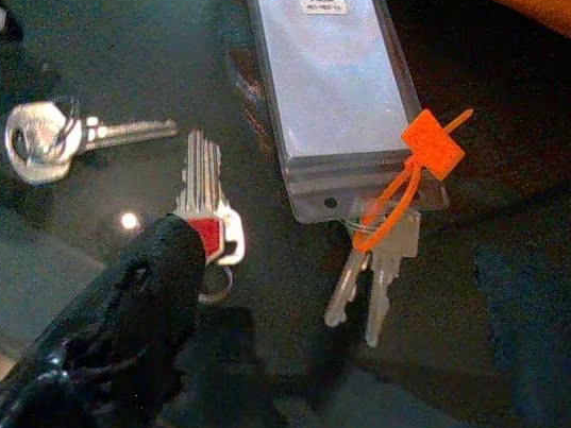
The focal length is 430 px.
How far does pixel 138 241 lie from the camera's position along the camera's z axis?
86mm

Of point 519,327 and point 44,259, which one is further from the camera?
point 44,259

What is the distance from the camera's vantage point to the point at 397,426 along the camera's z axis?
0.454ft

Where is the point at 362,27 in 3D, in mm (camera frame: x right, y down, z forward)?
(31, -77, 173)

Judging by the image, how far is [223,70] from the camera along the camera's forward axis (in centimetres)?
16.5

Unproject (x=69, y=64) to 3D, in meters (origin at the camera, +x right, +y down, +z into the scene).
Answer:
(-0.078, -0.055, 0.159)

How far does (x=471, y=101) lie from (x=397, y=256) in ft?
0.253

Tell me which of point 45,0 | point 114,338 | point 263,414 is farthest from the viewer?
point 45,0

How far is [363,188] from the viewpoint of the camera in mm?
153

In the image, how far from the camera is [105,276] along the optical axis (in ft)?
0.248

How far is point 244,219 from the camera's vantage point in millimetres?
151

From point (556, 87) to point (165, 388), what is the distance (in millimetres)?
194

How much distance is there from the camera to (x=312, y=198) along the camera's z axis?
0.499 ft

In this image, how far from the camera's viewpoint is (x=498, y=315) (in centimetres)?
8.7

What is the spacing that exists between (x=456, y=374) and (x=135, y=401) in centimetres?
11.4

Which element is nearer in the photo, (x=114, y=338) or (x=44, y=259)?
(x=114, y=338)

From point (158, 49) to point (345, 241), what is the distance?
3.98 inches

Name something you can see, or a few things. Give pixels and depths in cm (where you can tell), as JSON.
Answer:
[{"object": "clear card tag", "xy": [333, 97]}, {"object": "red-headed key", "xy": [204, 208], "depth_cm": 14.7}, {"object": "orange zip tie", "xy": [418, 165]}]
